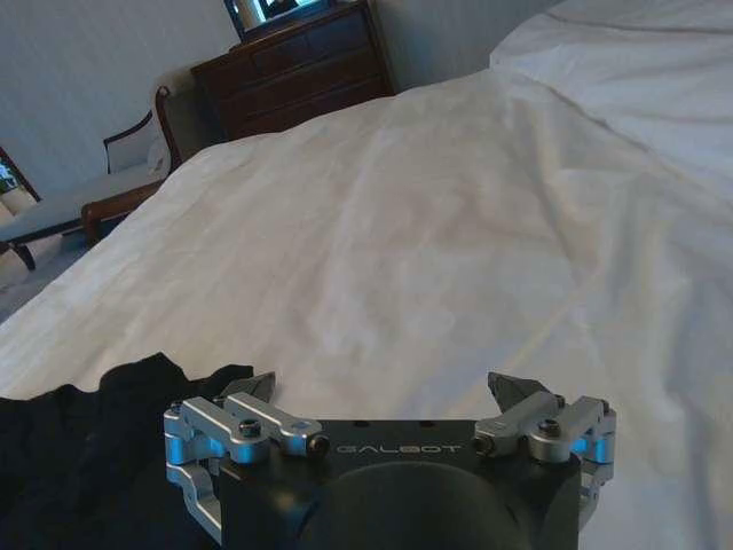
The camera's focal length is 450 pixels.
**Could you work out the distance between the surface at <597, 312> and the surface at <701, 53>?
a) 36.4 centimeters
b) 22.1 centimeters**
a) 36.4 centimeters

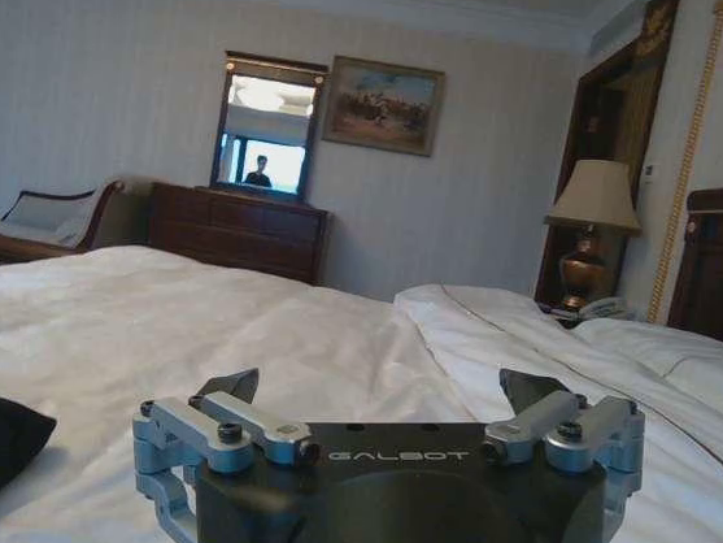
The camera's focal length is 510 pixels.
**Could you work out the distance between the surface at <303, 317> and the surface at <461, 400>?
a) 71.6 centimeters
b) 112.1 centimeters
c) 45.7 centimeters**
c) 45.7 centimeters

